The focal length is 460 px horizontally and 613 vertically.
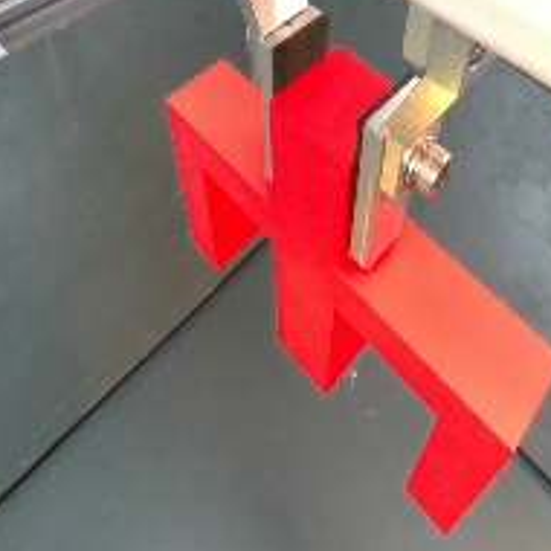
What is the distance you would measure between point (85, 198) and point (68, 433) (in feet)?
0.485

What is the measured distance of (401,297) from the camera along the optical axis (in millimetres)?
147

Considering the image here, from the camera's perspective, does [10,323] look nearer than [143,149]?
Yes

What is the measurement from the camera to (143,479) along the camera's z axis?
369 mm

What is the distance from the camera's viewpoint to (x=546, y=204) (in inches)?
15.10

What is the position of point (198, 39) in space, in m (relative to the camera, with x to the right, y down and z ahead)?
(-0.069, -0.161, 0.419)

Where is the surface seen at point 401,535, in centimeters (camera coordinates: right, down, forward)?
(10.0, 15.4, 34.9)

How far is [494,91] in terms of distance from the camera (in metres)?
0.409

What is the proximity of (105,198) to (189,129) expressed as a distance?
0.225 metres

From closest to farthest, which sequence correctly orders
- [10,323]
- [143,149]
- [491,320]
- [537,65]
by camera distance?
[537,65], [491,320], [10,323], [143,149]

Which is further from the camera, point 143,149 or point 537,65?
point 143,149

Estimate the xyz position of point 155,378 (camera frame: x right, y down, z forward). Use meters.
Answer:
(-0.107, 0.069, 0.410)

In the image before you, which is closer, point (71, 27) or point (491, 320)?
point (491, 320)

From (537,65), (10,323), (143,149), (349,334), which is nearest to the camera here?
(537,65)

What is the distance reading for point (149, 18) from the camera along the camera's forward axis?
39.6cm

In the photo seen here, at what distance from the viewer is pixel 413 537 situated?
347mm

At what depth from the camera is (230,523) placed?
1.159 ft

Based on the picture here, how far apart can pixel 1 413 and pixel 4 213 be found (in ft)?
0.374

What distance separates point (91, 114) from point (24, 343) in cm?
14.6

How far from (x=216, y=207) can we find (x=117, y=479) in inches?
9.12

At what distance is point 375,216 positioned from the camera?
0.131 meters

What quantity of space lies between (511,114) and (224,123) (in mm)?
324

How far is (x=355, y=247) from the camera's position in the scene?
0.463 ft
